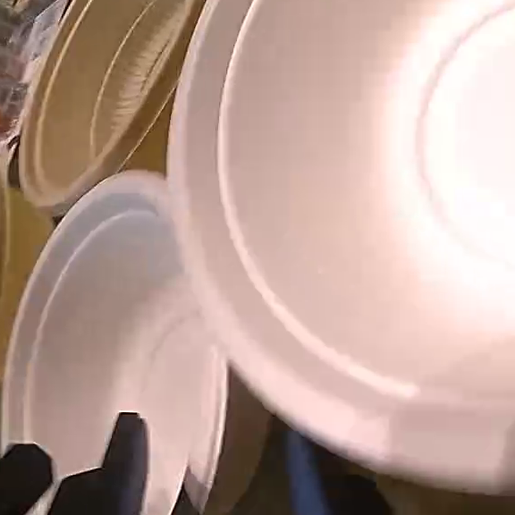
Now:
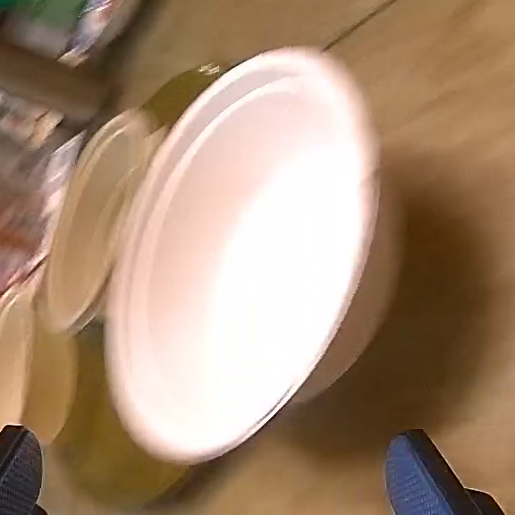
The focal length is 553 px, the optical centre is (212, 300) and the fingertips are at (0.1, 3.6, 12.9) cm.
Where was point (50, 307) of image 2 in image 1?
[26, 182]
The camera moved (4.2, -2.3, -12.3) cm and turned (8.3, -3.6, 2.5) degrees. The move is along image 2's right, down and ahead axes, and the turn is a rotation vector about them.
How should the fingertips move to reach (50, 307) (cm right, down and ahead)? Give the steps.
Match in image 1: (26, 182)
Lens distortion: too large to triangulate
Estimated depth ≈ 36.8 cm
Right of the camera ≈ -11.1 cm
Down from the camera ≈ 0.5 cm
Offset = (right, down, depth) - fingertips = (-11.1, 0.5, 36.8) - (0.1, 3.6, 12.9) = (-11.2, -3.1, 23.9) cm
Would closing now pinch that exact spot? no
